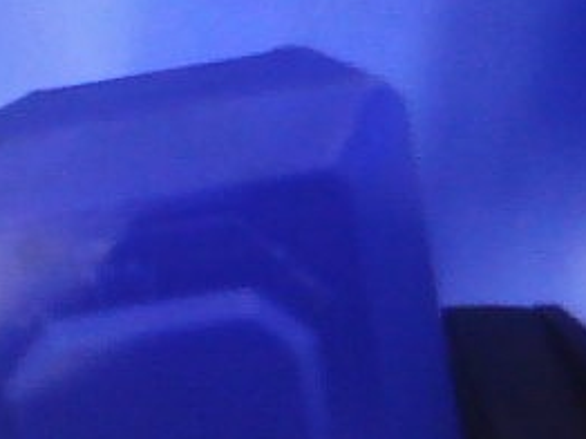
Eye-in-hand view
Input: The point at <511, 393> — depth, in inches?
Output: 4.0
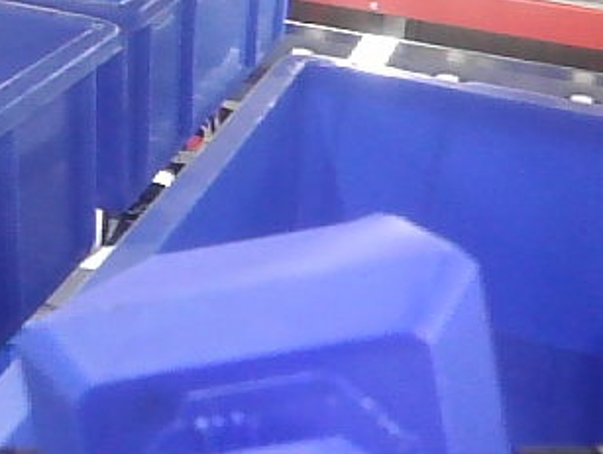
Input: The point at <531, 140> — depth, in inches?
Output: 23.9
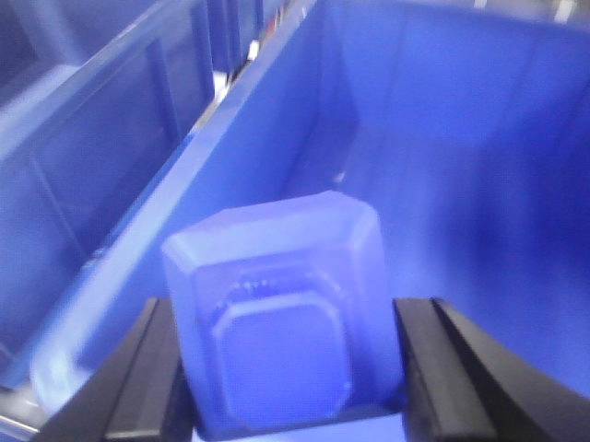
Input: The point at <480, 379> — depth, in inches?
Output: 3.2
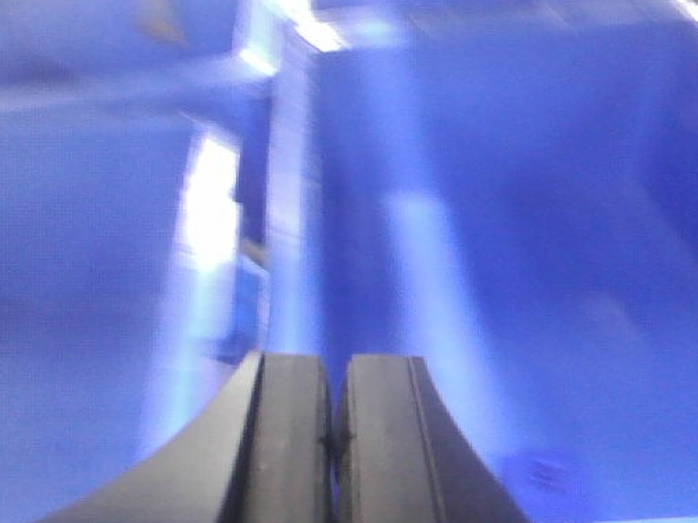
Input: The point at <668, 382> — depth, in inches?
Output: 19.7
